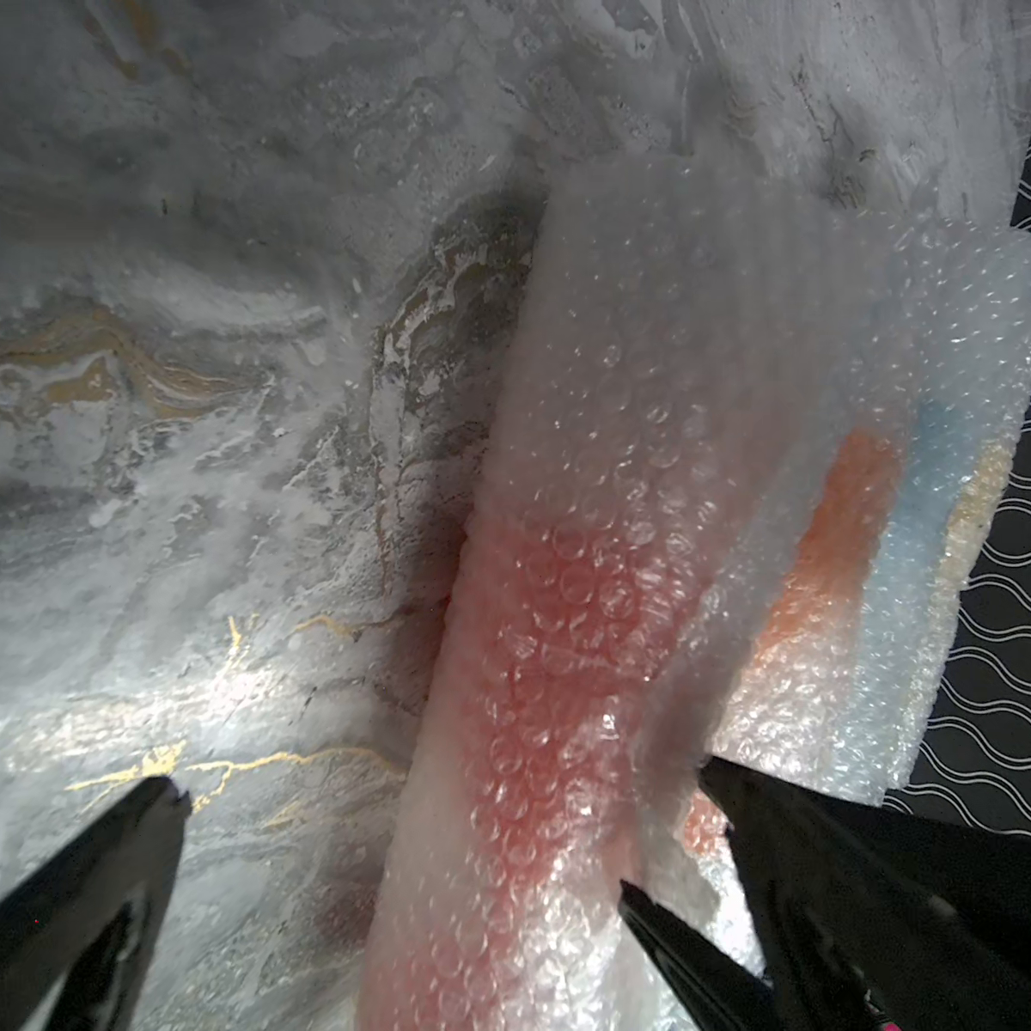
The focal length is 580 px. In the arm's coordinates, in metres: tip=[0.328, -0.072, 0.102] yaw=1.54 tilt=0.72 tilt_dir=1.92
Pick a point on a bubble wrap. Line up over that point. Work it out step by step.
Bubble wrap: pixel (584, 592)
Going straight down, the gripper lands at: (264, 621)
Offset right in the picture ≈ 0.070 m
Offset up in the picture ≈ 0.008 m
Picture right, in the arm's axes = (cos(yaw), sin(yaw)) = (cos(1.54), sin(1.54)) = (0.031, 1.000)
Picture up, in the arm's axes = (-sin(yaw), cos(yaw)) = (-1.000, 0.031)
Move = offset right · picture right + offset up · picture up = 0.070 · (0.031, 1.000) + 0.008 · (-1.000, 0.031) = (-0.006, 0.070) m
New position = tip + move = (0.328, -0.072) + (-0.006, 0.070) = (0.322, -0.002) m
Length of the move = √((-0.006)² + 0.070²) = 0.070 m
Lined up already (within 0.02 m)? 0.070 ≥ 0.02, so no
